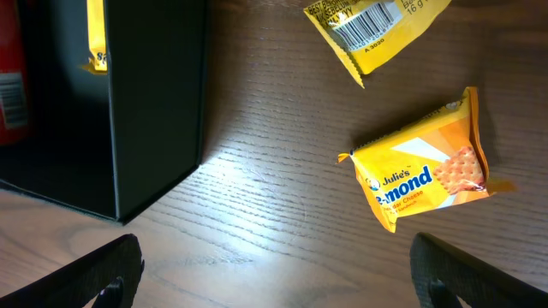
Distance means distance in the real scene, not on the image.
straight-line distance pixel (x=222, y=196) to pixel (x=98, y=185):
8.4 centimetres
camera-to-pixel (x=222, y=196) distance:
21.2 centimetres
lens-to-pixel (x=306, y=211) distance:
20.1 centimetres
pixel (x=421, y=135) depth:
14.3 centimetres
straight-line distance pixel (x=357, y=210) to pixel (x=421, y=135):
7.0 centimetres
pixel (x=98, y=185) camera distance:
15.6 centimetres
